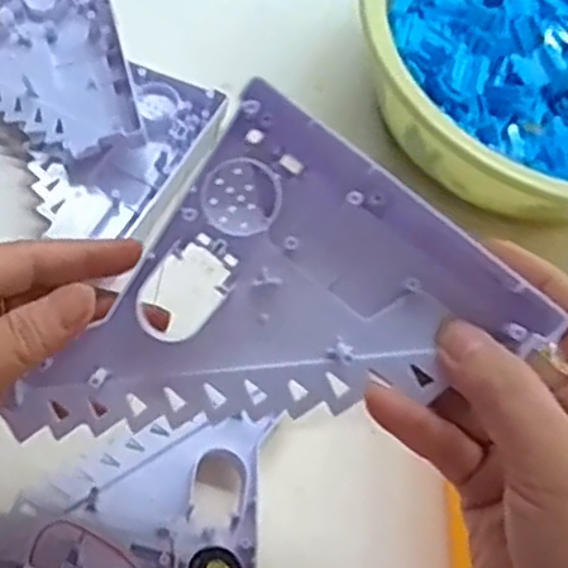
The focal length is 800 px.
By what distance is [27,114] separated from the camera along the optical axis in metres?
0.449

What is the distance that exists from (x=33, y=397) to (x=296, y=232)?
11.7cm

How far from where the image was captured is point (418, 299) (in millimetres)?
309

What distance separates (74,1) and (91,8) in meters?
0.012

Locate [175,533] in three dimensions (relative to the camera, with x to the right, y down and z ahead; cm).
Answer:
(-5.2, 11.8, 38.0)

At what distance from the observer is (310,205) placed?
12.07 inches

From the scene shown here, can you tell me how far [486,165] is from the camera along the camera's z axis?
0.472 meters

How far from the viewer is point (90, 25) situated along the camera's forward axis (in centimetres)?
47.1

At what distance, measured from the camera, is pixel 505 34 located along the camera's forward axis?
53.0 cm

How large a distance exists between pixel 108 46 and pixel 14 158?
0.088 m

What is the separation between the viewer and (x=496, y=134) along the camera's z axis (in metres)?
0.517

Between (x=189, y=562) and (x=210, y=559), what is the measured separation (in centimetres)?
1.1

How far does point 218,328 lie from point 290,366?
30 millimetres

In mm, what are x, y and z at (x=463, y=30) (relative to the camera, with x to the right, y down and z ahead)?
(106, -155, 523)

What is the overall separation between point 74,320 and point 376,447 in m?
0.205

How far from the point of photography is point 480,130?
51.3cm

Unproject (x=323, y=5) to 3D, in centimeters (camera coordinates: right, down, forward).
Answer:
(2.4, -19.0, 56.2)

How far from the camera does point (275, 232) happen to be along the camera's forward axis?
0.304m
